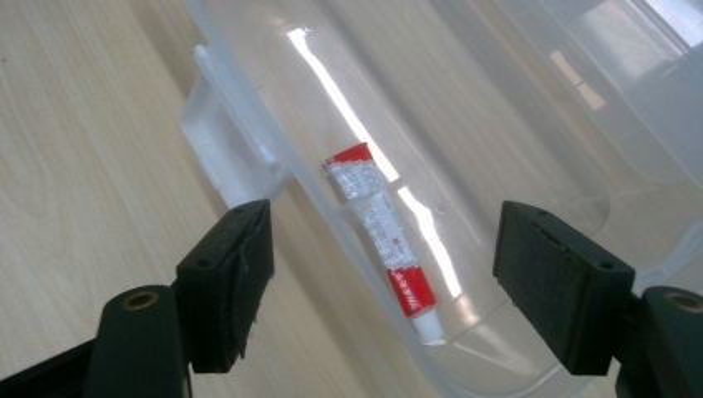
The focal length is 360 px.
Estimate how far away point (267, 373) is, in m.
0.215
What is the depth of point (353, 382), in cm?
21.6
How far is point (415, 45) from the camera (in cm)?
27.0
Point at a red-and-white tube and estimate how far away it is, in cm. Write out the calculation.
Position in the image: (352, 169)
Endpoints: (343, 153), (436, 340)
Span in the image = sqrt((436 - 343)^2 + (340 - 153)^2) = 209 px
Actual span: about 12.6 cm
Distance from the camera = focal length * actual span / span in the image = 360 * 12.6 / 209 = 21.7 cm
